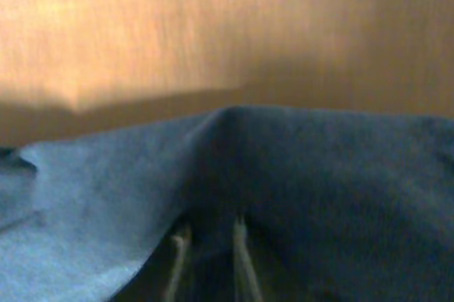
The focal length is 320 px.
The off-center distance of the cloth at x=380, y=196 from the gripper centerline is 0.05 m right.
To aim directly at the cloth at x=380, y=196, the end effector must shift, in its own camera frame, up.
